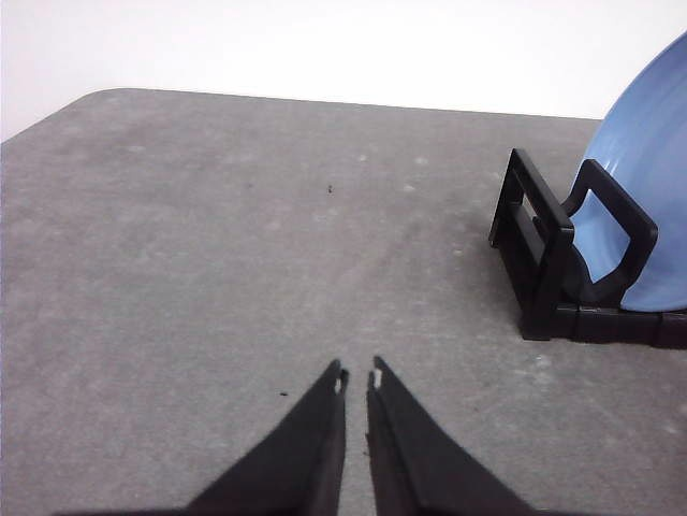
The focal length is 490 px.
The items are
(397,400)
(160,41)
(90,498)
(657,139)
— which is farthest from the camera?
(160,41)

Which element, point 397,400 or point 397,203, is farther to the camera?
point 397,203

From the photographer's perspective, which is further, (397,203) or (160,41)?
(160,41)

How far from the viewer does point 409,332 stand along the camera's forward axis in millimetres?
304

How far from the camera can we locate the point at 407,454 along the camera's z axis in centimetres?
8.2

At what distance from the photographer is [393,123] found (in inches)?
25.45

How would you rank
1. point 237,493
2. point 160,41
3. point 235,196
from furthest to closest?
point 160,41
point 235,196
point 237,493

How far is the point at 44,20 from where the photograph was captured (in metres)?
0.657

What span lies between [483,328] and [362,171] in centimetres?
25.0

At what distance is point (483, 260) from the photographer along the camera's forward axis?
0.379m

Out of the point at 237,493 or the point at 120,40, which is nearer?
the point at 237,493

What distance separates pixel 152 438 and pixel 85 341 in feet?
0.285

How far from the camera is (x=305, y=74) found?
685 millimetres

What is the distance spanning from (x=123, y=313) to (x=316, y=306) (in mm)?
119

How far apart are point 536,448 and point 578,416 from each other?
35 mm

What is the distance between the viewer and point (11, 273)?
1.090 feet

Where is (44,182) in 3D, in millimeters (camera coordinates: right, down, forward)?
(-285, -69, 447)

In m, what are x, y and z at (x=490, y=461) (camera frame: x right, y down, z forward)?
(0.063, 0.097, 0.232)

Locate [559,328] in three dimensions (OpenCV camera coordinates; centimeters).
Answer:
(12.6, 4.4, 30.6)

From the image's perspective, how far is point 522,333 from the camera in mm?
310

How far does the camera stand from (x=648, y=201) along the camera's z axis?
0.346 m

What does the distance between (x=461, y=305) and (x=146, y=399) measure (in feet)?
0.652

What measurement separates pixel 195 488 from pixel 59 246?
238 millimetres
